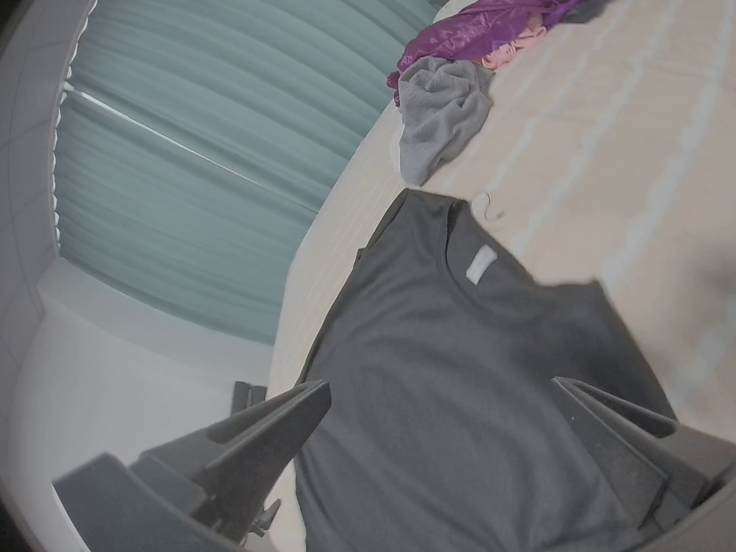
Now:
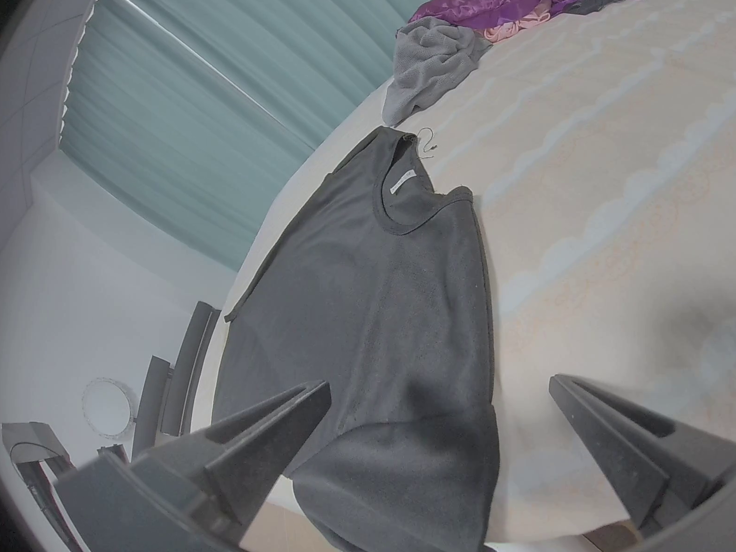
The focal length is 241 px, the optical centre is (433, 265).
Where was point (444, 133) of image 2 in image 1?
[502, 195]
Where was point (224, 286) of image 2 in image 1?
[259, 363]
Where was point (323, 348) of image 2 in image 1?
[455, 469]
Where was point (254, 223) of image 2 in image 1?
[272, 294]
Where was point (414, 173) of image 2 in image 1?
[493, 254]
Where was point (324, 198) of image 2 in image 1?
[366, 279]
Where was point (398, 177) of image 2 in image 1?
[470, 257]
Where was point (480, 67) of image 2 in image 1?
[498, 102]
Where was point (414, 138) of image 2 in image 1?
[464, 204]
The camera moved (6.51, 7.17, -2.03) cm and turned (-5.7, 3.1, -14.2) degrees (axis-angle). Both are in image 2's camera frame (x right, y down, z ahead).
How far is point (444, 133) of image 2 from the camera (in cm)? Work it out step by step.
Same point in image 1: (502, 195)
Lens distortion: too large to triangulate
Depth: about 25.3 cm
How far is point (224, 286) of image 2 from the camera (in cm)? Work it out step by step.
Same point in image 1: (259, 363)
Lens distortion: too large to triangulate
Depth: about 202.3 cm
